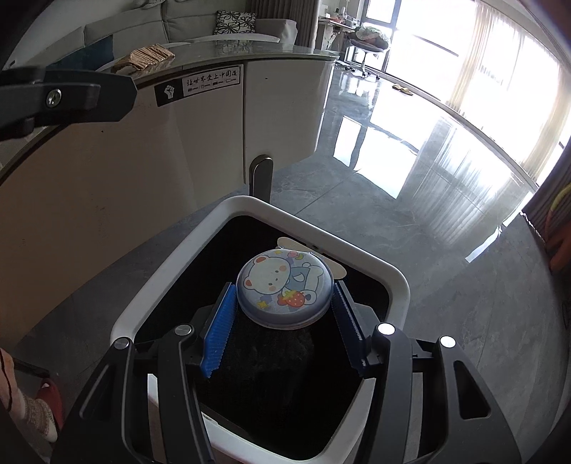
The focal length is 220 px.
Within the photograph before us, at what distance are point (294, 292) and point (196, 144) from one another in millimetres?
251

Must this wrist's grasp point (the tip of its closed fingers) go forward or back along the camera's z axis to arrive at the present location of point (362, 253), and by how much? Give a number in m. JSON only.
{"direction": "forward", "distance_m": 0.064}

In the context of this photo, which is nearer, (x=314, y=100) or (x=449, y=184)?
(x=314, y=100)

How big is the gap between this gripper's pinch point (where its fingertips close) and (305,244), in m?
0.10

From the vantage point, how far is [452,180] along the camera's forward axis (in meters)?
0.88

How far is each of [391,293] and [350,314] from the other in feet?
0.35

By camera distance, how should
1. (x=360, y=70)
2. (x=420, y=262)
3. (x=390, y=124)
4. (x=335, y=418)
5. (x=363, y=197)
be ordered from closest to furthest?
(x=335, y=418) < (x=420, y=262) < (x=363, y=197) < (x=390, y=124) < (x=360, y=70)

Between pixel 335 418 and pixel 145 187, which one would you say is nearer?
pixel 335 418

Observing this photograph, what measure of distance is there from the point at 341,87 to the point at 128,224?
2.02m

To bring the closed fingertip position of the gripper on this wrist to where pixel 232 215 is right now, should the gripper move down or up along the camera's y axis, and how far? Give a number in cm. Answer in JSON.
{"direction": "up", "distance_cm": 5.6}

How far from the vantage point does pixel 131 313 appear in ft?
0.45

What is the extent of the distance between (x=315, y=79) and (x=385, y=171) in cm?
60.0

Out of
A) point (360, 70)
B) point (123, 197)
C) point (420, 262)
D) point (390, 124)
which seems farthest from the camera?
point (360, 70)

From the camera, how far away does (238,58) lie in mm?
204

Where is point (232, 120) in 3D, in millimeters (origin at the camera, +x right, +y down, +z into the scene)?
(-76, -165, 280)

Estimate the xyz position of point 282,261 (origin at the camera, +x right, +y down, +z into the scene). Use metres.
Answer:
(-0.001, 0.016, 0.133)

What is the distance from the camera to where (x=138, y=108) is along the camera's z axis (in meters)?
0.17

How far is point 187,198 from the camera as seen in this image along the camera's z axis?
32.2 cm

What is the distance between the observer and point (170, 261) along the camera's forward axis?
0.551 feet

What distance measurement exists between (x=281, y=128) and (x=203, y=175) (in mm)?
163

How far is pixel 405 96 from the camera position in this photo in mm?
1957

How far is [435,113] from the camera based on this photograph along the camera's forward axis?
5.859ft

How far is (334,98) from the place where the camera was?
4.382 feet

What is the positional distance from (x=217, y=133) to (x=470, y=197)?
1.17 metres

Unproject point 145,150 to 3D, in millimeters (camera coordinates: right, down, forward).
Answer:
(-171, -103, 214)

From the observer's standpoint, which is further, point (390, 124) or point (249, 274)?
point (390, 124)

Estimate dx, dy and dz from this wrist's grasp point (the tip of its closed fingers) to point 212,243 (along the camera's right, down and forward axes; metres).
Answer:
(-0.069, -0.029, 0.069)
